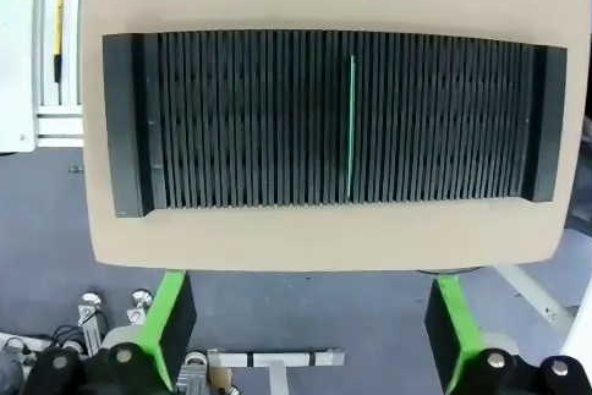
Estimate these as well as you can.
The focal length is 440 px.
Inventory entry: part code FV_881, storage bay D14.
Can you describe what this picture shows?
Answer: A black slotted rack holding a thin green board sits on a tan surface, with two black and green gripper parts in the foreground.
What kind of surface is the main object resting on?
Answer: A plain tan tabletop
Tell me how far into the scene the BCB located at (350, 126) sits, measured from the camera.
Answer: 436 mm.
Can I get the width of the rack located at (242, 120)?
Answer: 176 mm.
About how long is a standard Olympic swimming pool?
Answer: 50 metres
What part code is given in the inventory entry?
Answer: The part code is FV_881.
